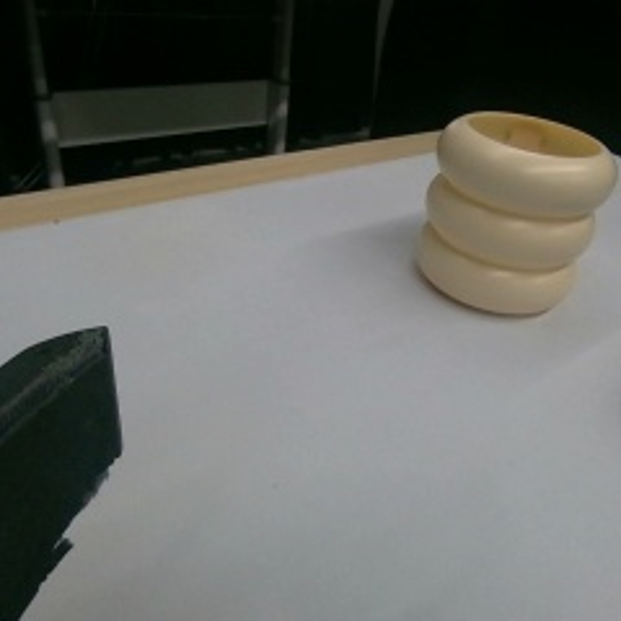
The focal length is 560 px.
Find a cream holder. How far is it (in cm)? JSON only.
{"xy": [521, 187], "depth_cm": 29.3}
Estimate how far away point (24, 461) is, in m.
0.061
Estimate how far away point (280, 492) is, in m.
0.221
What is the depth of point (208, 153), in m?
2.147
